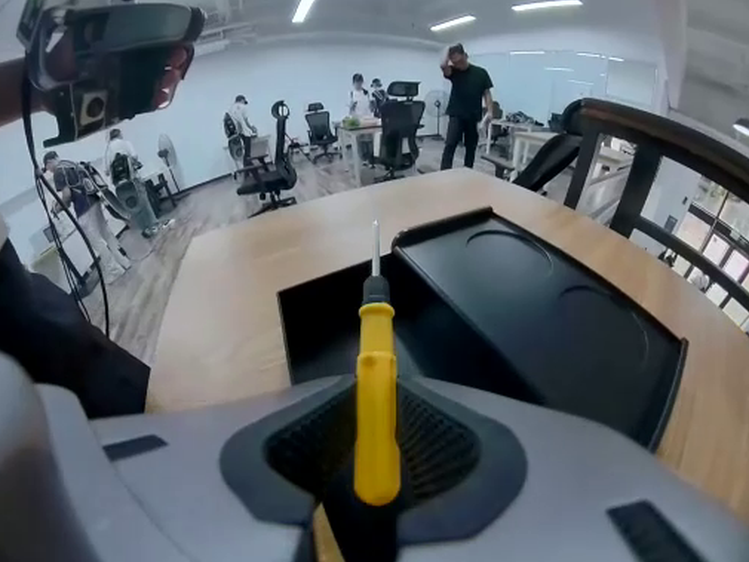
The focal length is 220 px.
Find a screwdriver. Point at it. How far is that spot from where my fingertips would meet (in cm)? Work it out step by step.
Where the fingertips would meet: pixel (360, 369), depth ≈ 10.7 cm
Screwdriver: pixel (370, 438), depth ≈ 9.4 cm
Forward = object depth − fingertip depth = 9.4 − 10.7 = -1.3 cm
Right of the fingertips ≈ 0.5 cm
Down from the fingertips ≈ 3.2 cm
Distance = √(forward² + right² + down²) = √((-1.3)² + 0.5² + 3.2²) = 3.5 cm
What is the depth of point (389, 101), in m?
1.795
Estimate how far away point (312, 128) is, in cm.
392.0
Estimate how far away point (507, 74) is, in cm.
333.1
